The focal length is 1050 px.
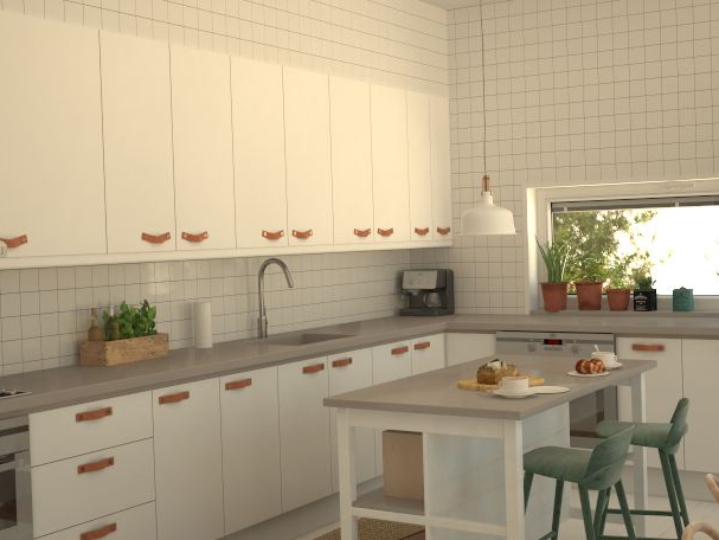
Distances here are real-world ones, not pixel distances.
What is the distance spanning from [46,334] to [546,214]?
331 cm

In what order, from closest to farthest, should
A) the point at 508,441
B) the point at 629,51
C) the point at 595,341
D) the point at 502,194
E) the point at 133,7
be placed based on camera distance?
the point at 508,441 → the point at 133,7 → the point at 595,341 → the point at 629,51 → the point at 502,194

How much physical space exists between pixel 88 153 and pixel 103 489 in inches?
52.2

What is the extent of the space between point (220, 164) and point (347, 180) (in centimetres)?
104

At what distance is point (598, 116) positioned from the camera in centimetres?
622

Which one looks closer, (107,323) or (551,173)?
(107,323)

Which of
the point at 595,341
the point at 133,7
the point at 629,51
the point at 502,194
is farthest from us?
the point at 502,194

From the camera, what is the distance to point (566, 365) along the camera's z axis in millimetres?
4538

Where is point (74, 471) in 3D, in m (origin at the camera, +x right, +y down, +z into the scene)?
(-1.04, 0.74, 3.92)

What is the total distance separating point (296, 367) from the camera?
198 inches

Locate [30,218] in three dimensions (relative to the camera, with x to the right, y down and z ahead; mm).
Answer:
(-1242, -195, 4036)

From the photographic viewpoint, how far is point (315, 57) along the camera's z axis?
219 inches

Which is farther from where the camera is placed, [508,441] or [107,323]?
[107,323]

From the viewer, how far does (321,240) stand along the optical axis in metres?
5.59

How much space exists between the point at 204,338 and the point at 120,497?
119 centimetres

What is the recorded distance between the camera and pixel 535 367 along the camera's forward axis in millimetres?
4495

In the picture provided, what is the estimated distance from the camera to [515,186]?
6.54 metres

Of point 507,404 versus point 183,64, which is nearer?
point 507,404

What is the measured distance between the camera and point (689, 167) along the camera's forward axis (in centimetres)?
593

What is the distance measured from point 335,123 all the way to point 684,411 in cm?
257

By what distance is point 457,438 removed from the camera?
3.87 meters

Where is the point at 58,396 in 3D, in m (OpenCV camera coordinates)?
(-1.07, 0.45, 3.82)

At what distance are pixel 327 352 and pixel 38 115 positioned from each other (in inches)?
74.2
